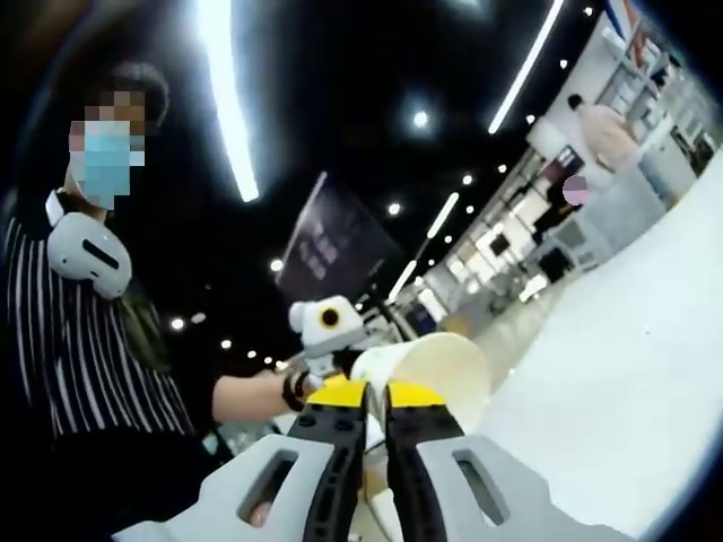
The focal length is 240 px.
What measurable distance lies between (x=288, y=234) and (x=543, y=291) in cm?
455.9

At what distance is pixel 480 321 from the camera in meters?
4.624

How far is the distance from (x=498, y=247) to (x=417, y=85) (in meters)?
3.368

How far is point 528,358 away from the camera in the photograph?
671mm

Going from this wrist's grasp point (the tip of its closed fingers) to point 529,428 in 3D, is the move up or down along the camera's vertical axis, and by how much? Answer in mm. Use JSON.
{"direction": "down", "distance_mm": 269}

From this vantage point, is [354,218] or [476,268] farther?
[476,268]

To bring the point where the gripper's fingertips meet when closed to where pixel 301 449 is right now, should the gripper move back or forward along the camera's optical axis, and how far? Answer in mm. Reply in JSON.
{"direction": "back", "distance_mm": 74}

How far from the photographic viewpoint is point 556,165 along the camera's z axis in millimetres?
1984

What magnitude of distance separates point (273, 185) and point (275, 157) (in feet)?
1.066

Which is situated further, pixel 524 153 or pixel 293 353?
pixel 293 353

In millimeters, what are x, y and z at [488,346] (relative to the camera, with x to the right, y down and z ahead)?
(2053, 1266, 3833)

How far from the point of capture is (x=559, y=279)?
337.8 centimetres

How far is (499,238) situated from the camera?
4.208 metres

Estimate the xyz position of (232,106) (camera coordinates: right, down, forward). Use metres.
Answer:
(-0.847, -1.010, 0.975)

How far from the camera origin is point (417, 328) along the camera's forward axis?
5622 mm

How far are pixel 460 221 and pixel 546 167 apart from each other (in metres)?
3.285

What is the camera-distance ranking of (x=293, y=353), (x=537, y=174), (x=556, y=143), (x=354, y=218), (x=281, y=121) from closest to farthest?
(x=354, y=218)
(x=281, y=121)
(x=556, y=143)
(x=537, y=174)
(x=293, y=353)

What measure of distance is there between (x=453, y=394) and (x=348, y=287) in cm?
61.0

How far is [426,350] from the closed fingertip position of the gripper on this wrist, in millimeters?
23

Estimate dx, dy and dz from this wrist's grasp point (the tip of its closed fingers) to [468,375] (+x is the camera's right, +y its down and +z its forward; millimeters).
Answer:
(47, 7, 5)

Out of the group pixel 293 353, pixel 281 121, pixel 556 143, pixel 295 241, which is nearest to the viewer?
pixel 295 241

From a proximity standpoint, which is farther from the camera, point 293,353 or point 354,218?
point 293,353

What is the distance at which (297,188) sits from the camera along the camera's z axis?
2.398 metres

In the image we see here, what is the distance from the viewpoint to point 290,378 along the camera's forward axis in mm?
330

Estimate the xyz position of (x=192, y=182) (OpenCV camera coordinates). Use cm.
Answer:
(-158.0, -81.3, 152.8)

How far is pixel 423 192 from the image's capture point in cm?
383.2

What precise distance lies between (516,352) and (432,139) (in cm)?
313.5
